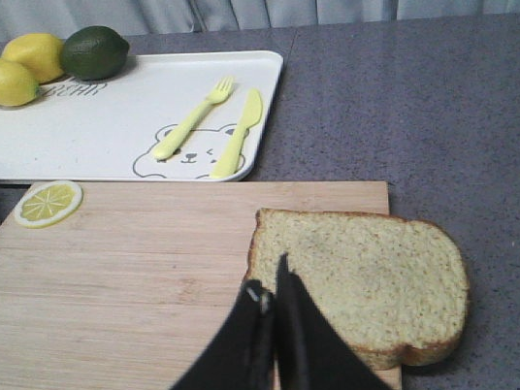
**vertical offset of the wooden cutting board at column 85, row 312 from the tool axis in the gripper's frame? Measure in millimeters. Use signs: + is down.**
132

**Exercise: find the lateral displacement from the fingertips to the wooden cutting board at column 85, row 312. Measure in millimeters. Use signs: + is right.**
-129

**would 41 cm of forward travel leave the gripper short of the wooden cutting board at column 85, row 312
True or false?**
False

